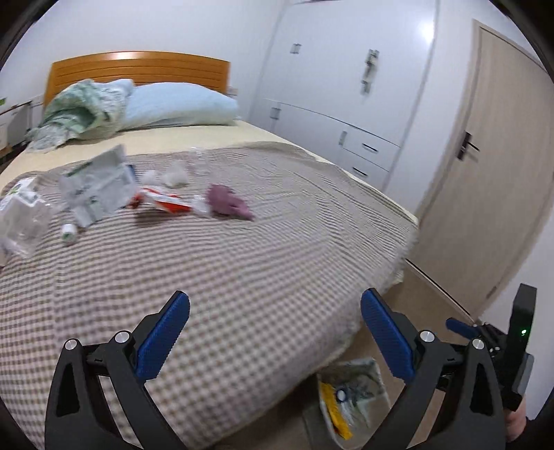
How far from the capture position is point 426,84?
0.859m

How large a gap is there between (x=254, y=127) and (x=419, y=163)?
3.932ft

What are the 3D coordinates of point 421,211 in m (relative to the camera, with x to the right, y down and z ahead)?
(0.978, -0.145, 1.168)

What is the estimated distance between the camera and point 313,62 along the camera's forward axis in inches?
55.42

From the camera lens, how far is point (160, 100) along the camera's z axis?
933mm

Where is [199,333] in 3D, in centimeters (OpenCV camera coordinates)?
(-8.4, 11.4, 21.1)

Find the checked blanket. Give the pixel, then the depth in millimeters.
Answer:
(215,263), 309 millimeters

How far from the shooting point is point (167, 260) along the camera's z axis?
0.930 ft

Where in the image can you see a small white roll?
(68,231)

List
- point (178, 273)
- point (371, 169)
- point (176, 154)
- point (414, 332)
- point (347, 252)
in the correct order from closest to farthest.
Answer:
point (414, 332) < point (178, 273) < point (347, 252) < point (176, 154) < point (371, 169)

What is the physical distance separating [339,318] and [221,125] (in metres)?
1.420

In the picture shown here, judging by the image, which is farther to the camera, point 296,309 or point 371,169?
point 371,169

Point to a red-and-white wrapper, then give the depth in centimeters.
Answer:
(163, 201), 35.4 centimeters

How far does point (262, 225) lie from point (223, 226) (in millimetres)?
83

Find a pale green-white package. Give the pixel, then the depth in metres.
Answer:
[99, 187], 0.285 metres

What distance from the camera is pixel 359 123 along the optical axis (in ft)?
4.336

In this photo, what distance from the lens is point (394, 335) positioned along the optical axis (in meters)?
0.070

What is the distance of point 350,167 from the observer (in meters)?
1.492

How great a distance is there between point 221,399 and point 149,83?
1.974 metres

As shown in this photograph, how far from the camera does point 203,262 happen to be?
30.2cm
